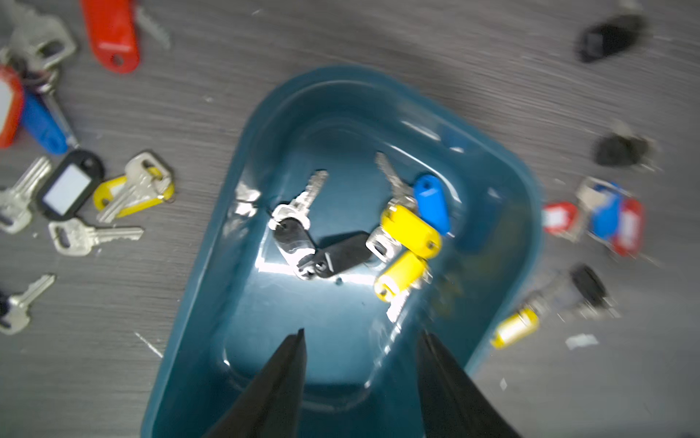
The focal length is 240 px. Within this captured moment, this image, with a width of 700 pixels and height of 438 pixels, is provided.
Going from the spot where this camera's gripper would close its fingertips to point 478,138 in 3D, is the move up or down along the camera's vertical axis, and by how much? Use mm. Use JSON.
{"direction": "up", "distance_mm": 83}

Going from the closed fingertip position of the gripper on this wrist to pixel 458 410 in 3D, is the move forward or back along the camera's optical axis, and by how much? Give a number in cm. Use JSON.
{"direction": "back", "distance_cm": 3.5}

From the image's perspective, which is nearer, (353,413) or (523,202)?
(523,202)

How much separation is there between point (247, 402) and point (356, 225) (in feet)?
0.43

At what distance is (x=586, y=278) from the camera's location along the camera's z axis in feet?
0.74

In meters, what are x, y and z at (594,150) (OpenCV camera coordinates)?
(0.198, -0.047, 0.201)

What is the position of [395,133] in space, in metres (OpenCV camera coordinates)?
(0.026, -0.048, 0.160)

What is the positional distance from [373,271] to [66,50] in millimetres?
226

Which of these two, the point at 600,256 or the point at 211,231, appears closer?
the point at 211,231

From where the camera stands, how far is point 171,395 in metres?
0.13

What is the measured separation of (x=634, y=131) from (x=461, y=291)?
19.8cm

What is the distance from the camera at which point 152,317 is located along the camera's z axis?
0.598 feet

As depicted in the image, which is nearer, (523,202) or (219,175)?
(523,202)

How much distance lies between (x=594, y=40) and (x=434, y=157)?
147 mm

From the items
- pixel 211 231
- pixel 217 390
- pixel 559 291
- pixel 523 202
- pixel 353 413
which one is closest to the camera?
pixel 211 231

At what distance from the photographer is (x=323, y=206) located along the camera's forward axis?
17.7 cm

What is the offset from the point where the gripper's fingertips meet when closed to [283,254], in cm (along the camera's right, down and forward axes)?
(-5.2, -2.2, 8.3)

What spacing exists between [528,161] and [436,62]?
0.10 meters

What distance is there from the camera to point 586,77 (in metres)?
0.18

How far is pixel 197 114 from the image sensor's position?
6.09 inches

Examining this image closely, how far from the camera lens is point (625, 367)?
0.27m

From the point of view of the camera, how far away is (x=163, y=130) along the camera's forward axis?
0.506 feet

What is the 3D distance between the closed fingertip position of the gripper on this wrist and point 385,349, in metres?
0.14

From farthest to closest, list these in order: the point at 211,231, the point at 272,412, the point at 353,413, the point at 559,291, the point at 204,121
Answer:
the point at 559,291 → the point at 353,413 → the point at 204,121 → the point at 211,231 → the point at 272,412

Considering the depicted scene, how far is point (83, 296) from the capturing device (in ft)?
0.56

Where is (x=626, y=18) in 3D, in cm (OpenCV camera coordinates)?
(19.7, -13.1, 17.6)

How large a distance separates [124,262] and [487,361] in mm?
316
